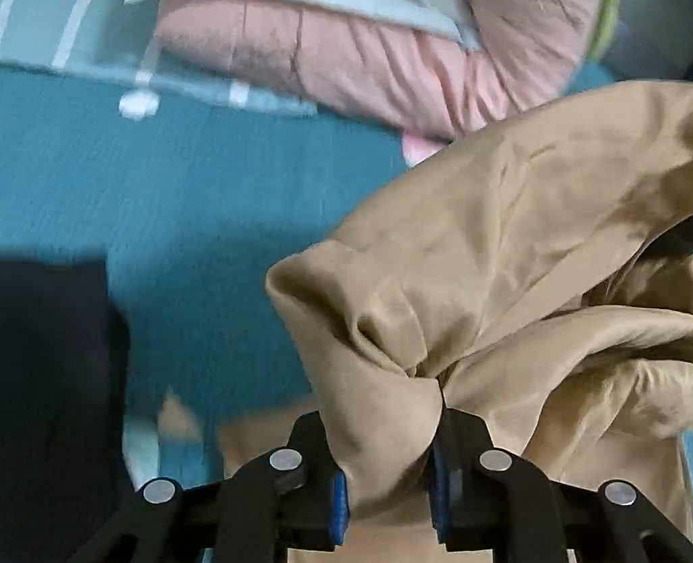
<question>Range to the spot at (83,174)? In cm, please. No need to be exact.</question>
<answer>29 cm.</answer>
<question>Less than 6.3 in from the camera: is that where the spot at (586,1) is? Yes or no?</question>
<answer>No.</answer>
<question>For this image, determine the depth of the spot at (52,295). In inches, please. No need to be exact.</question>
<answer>7 in.</answer>
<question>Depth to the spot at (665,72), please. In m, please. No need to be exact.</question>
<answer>0.82 m.</answer>
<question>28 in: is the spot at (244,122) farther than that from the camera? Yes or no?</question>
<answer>No.</answer>
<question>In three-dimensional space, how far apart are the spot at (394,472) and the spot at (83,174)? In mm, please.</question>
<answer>338 mm.</answer>
